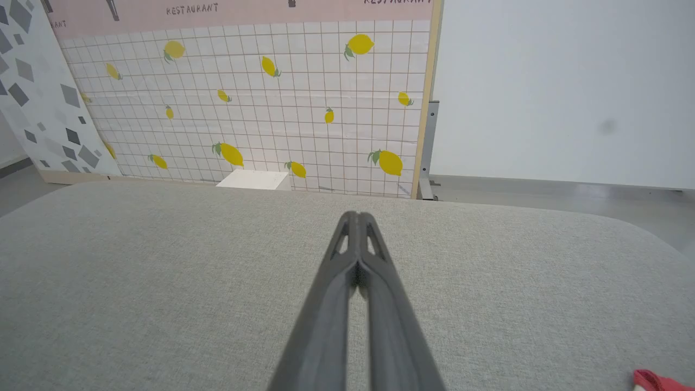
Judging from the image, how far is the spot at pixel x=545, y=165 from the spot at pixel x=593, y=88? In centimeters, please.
29.1 cm.

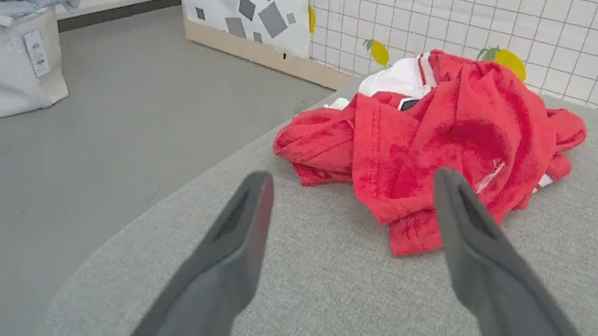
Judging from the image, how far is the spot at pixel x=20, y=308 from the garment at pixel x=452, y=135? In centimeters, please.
75.7 cm.

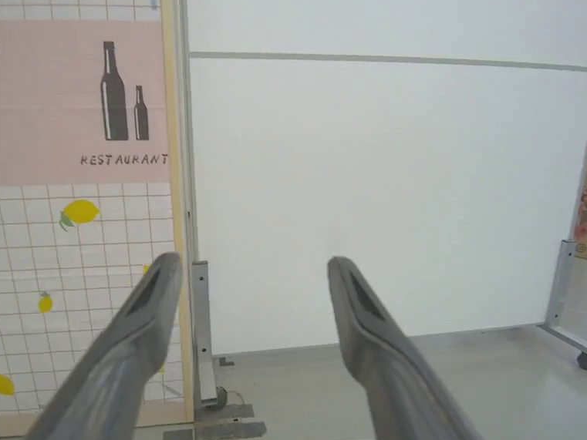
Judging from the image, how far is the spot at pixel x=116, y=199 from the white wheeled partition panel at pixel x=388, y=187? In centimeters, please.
71.3 cm.

